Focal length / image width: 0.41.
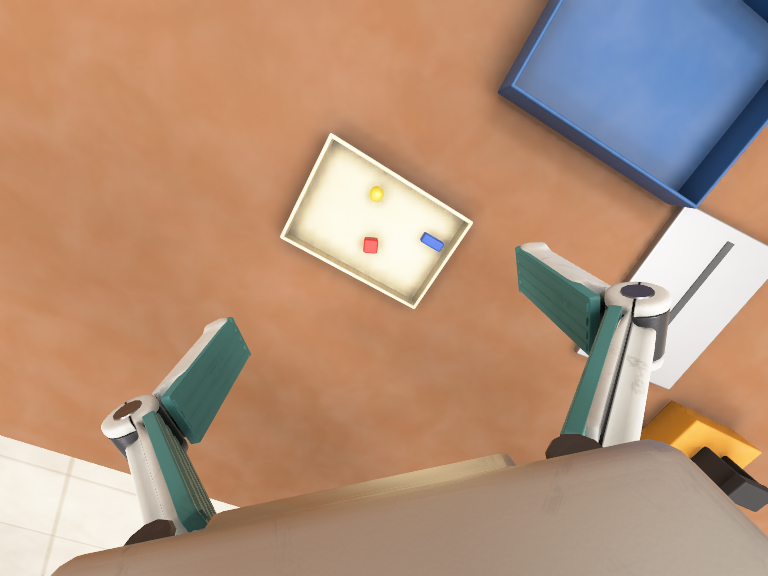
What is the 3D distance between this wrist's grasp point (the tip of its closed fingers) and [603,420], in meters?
0.114

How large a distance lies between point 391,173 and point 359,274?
0.088m

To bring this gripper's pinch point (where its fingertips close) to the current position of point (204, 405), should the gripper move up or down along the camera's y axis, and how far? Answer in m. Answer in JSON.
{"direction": "down", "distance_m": 0.040}

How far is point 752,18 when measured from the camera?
0.239 meters

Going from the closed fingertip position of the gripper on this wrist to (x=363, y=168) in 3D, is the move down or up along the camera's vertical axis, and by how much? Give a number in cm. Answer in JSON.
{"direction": "up", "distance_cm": 10.3}

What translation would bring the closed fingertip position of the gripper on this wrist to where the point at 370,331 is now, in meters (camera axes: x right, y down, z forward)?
(-0.009, 0.035, 0.153)

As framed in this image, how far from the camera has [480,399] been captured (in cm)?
36.0

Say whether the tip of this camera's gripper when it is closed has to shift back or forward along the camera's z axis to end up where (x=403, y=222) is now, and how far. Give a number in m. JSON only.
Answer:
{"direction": "forward", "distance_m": 0.112}

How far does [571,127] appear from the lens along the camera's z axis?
9.44 inches

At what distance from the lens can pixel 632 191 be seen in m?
0.284

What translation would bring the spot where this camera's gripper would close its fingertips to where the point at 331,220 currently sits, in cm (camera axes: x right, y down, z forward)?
(-4.0, -6.4, 11.0)

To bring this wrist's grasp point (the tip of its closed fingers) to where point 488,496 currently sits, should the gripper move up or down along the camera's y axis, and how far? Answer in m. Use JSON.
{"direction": "down", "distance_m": 0.020}

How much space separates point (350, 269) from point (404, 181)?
0.281 feet

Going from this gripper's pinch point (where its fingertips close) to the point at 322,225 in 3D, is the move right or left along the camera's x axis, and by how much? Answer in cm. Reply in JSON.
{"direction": "left", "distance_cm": 4.8}

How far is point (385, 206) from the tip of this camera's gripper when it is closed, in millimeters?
131

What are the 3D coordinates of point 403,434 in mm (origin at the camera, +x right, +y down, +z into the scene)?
(22, 164, 375)

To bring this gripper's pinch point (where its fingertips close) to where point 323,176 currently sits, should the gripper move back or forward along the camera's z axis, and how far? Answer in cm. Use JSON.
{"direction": "forward", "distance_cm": 9.7}

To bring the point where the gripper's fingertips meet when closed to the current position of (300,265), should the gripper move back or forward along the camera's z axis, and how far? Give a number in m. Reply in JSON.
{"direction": "forward", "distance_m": 0.127}

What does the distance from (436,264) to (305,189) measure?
125 mm

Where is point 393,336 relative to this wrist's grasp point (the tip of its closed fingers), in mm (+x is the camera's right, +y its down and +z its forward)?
(13, 40, 156)
